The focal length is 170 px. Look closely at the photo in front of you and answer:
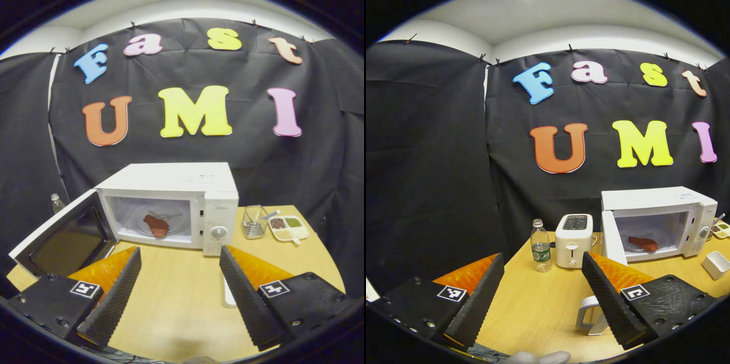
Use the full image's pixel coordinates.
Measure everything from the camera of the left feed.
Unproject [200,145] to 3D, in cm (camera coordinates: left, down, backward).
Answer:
(-9.7, -21.8, -82.7)

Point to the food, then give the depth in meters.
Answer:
(156, 225), 0.566 meters

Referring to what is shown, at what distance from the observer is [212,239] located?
1.383ft

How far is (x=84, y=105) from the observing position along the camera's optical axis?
748mm

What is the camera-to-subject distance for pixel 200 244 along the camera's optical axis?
482mm

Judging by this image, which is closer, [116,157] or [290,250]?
[290,250]

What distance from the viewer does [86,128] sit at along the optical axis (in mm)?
809

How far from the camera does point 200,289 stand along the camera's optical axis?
1.129 feet

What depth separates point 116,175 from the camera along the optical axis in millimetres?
575

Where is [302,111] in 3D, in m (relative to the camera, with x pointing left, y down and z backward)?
(-0.665, -0.442, -0.622)

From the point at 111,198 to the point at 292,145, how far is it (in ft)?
3.00

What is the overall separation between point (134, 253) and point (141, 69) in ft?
3.19

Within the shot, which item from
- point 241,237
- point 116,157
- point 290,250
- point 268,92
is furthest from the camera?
point 116,157

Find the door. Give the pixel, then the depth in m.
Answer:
[64, 242], 0.304 m

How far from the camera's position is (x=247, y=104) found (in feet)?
2.33

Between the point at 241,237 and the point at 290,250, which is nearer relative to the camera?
the point at 290,250

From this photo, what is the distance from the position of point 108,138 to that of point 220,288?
94.8cm

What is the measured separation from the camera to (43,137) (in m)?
0.59

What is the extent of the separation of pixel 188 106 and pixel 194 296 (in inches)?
35.47

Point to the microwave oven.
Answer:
(172, 202)
